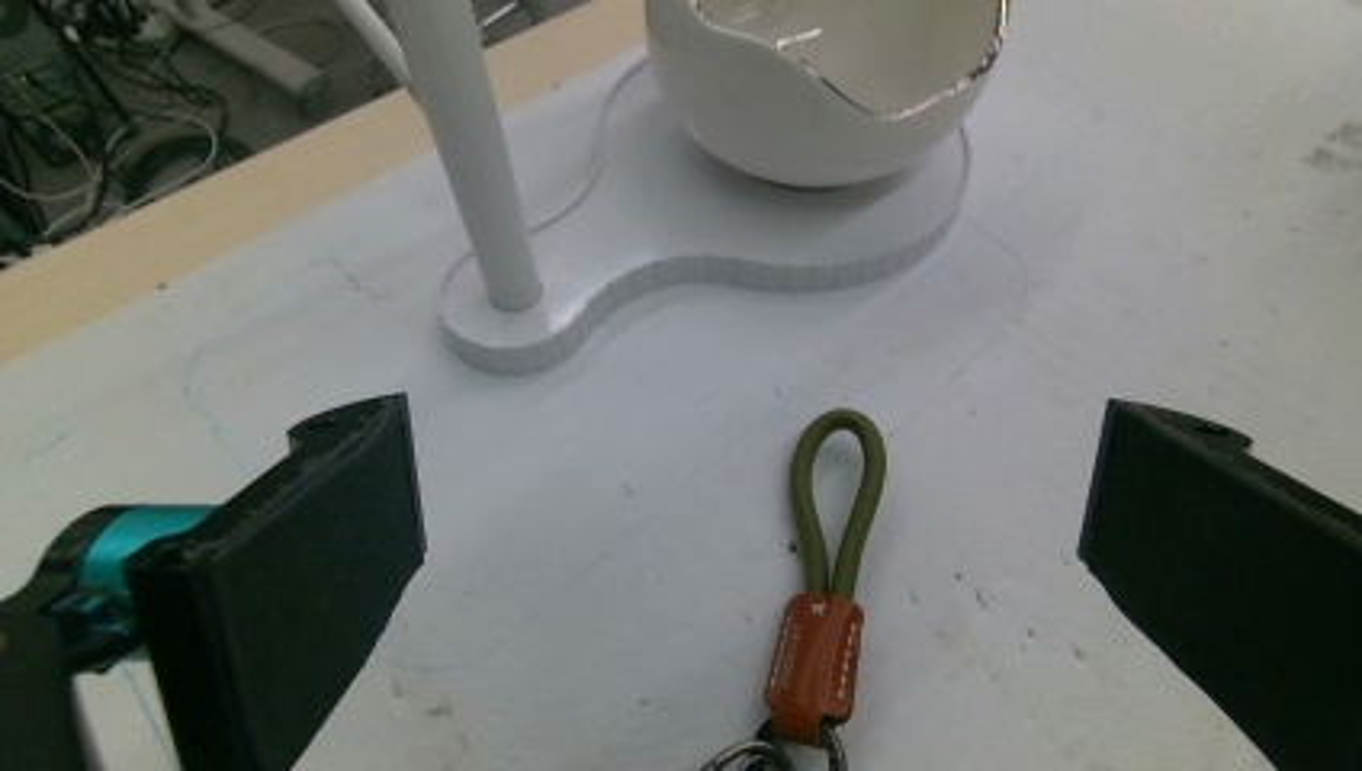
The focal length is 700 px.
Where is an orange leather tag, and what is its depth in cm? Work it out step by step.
Location: (811, 682)
Edge pixels: (772, 664), (855, 674)
Span in pixels = sqrt((855 - 772)^2 + (674 - 664)^2) = 84 px
Actual span: about 2.2 cm
Depth = focal length * actual span / span in pixels = 700 * 2.2 / 84 = 18.3 cm
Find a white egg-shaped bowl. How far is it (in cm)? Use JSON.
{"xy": [814, 88], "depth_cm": 22.4}
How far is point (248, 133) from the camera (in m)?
1.318
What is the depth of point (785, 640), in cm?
19.6
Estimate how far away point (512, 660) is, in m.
0.201
